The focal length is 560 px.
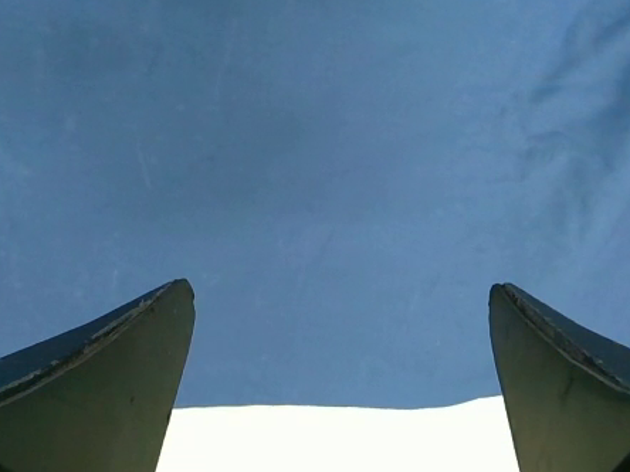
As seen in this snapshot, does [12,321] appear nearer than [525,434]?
No

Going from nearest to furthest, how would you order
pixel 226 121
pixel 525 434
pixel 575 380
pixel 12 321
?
pixel 575 380, pixel 525 434, pixel 226 121, pixel 12 321

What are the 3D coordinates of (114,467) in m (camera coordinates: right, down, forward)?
(-0.037, 0.042, 0.106)

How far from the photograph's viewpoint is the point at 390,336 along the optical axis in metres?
0.343

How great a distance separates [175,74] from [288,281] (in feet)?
0.394

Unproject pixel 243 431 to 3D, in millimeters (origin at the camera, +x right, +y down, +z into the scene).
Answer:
(-43, 120, 349)

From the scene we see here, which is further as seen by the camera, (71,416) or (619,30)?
(619,30)

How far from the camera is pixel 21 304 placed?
0.829 ft

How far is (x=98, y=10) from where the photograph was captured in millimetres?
200

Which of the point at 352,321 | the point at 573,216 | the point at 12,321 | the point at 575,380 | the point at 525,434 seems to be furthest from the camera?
the point at 352,321

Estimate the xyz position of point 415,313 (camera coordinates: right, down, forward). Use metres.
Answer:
(0.062, 0.048, 0.339)

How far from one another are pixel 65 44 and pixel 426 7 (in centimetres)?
14.2

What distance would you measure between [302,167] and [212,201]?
44 mm

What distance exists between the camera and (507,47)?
256mm

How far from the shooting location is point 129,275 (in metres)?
0.261

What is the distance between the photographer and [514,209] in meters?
0.299

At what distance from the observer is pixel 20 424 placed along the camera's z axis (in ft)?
0.256

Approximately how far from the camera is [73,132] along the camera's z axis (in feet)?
0.722

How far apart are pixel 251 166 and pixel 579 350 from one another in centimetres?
18.2

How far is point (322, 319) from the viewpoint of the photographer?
0.316 m

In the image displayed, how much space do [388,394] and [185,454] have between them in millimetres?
133

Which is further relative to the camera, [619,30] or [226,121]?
[619,30]
